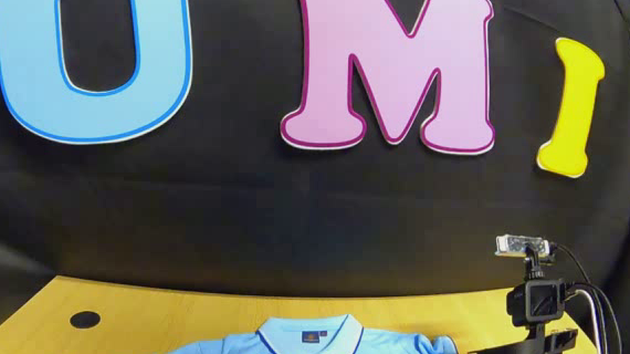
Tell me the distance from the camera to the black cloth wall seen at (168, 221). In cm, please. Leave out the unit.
48.4
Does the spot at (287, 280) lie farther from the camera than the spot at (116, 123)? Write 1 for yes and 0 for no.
1
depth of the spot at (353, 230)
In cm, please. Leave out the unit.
53.7
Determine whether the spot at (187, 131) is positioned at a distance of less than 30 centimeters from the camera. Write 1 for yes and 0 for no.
0
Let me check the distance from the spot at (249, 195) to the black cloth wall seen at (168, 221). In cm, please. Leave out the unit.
13.0
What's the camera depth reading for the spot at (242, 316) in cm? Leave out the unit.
52.4
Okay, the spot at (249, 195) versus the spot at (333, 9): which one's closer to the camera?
spot at (333, 9)
